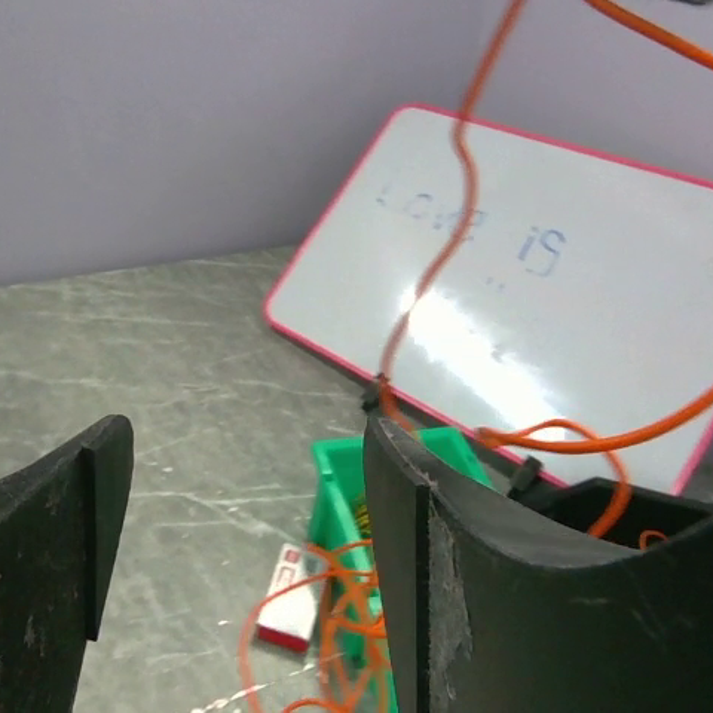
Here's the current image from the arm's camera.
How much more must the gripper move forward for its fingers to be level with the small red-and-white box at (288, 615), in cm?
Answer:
6.3
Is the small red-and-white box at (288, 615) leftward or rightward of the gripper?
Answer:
right
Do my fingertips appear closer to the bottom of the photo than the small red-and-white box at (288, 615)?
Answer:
no
